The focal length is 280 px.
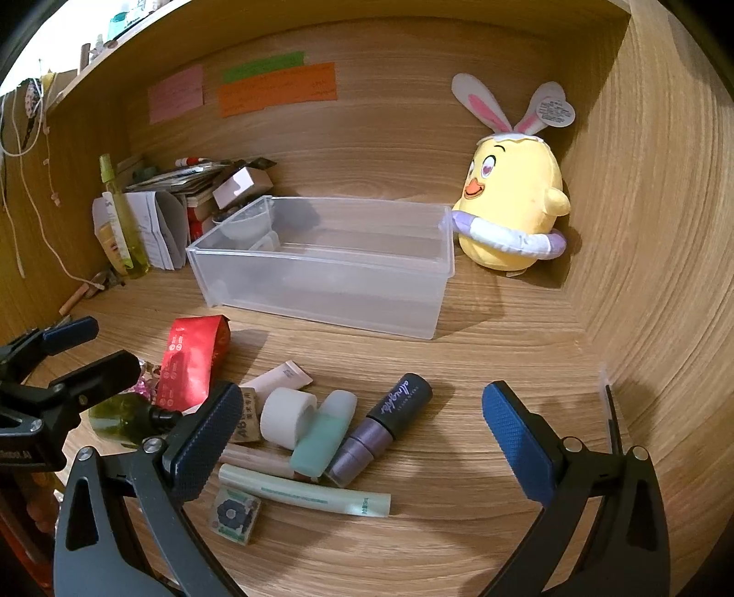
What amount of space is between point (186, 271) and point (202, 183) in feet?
0.452

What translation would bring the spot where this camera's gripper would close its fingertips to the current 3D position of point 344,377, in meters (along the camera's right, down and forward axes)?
(-0.015, 0.022, 0.094)

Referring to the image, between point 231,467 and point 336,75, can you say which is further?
point 336,75

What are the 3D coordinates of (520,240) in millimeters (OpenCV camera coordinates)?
(159, -64, 246)

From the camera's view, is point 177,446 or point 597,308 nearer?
point 177,446

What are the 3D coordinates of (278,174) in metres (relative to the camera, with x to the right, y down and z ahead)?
(-0.140, -0.219, 0.426)

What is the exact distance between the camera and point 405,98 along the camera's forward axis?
32.8 cm

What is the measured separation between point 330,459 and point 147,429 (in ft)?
0.432

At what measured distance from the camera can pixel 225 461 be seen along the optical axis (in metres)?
0.153

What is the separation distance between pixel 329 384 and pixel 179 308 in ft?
0.743

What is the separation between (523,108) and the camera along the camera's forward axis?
0.957ft

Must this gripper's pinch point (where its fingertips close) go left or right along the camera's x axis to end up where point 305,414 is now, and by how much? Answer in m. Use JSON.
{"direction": "left", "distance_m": 0.035}

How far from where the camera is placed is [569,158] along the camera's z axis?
9.96 inches

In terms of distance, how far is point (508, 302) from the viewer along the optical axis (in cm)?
29.1

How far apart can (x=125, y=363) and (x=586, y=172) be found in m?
0.437

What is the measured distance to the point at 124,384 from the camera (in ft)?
0.328

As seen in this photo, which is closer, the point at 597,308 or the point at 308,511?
the point at 308,511

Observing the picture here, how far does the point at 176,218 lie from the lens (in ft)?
1.145

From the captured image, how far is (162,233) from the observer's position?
329 millimetres

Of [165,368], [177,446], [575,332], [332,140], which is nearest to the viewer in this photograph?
[177,446]

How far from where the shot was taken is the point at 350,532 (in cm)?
12.6

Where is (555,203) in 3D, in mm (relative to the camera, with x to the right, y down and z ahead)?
(180, -94, 205)

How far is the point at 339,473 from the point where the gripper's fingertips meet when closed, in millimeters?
64

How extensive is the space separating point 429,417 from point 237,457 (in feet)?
0.445

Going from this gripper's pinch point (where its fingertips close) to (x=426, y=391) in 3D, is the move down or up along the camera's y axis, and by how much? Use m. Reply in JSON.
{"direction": "down", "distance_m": 0.022}

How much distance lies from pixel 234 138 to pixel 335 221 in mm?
252

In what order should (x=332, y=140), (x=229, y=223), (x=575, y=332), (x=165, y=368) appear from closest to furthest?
1. (x=165, y=368)
2. (x=575, y=332)
3. (x=229, y=223)
4. (x=332, y=140)
